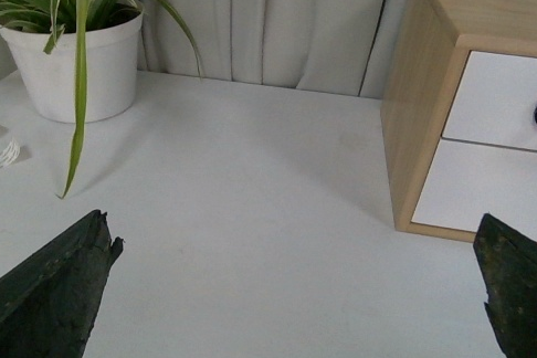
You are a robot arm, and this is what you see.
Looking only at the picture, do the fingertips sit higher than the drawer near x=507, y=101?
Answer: no
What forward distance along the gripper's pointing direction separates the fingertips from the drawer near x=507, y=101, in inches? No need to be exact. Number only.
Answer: 10
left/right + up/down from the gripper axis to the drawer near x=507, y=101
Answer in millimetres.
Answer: right: 201; down: 76
